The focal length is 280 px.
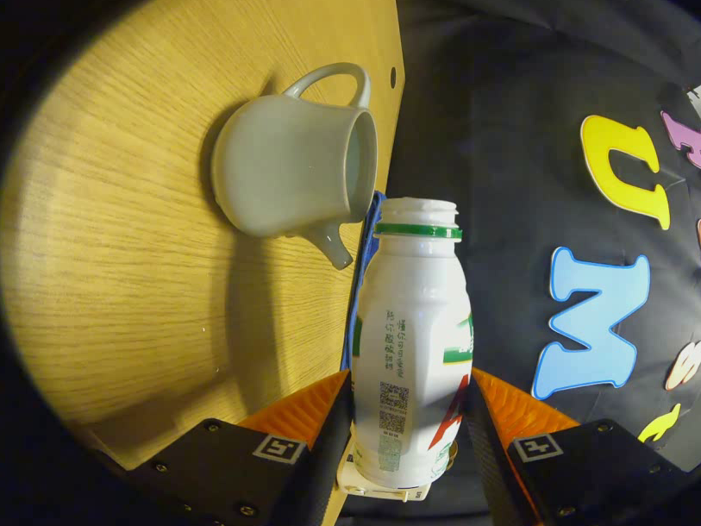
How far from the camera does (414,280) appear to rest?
0.319 feet

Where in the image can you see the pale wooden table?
(138, 284)

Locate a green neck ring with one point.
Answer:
(418, 232)

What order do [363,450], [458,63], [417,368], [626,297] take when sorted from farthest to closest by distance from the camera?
[458,63] > [626,297] > [363,450] > [417,368]

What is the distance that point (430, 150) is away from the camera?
1.743 feet

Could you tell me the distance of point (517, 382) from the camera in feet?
1.365

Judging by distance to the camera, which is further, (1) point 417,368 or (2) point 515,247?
(2) point 515,247

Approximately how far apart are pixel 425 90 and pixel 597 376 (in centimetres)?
86.2

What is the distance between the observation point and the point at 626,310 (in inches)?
13.46

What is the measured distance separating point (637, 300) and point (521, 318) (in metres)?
0.300

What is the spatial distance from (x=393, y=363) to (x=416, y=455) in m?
0.065

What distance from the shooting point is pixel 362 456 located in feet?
0.398

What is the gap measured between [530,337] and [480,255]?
20.7cm

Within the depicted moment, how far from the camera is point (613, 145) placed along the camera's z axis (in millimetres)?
367

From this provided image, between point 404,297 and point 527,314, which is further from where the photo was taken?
point 527,314

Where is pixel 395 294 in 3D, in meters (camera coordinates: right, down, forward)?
(0.016, 0.013, 0.098)

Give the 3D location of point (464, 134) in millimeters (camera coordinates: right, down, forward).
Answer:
(238, -324, 507)

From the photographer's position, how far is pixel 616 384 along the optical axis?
1.095ft

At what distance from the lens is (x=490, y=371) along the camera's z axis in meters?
0.440

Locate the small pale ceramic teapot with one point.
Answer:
(289,168)
